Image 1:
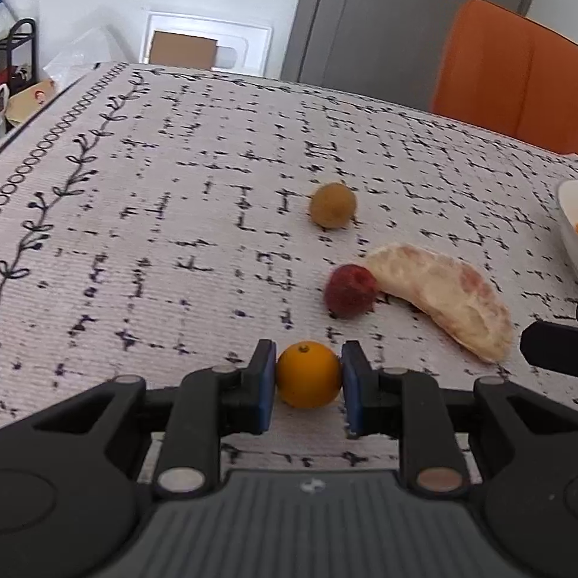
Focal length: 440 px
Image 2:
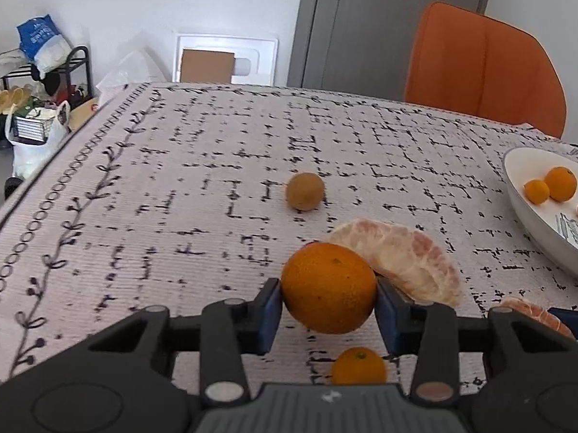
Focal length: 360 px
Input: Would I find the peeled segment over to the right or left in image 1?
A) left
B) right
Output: B)
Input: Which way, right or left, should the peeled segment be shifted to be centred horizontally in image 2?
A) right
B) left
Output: B)
